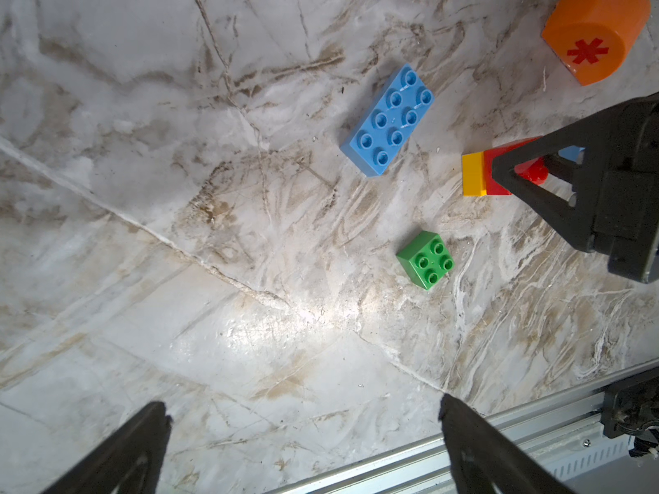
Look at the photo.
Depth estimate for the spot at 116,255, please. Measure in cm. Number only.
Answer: 17.4
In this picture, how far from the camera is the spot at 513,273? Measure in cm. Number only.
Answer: 28.6
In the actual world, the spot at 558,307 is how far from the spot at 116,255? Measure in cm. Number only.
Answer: 41.2
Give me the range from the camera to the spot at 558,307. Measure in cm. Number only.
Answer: 31.5
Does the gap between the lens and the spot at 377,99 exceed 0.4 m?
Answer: nope
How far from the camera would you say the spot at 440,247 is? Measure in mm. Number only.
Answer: 229
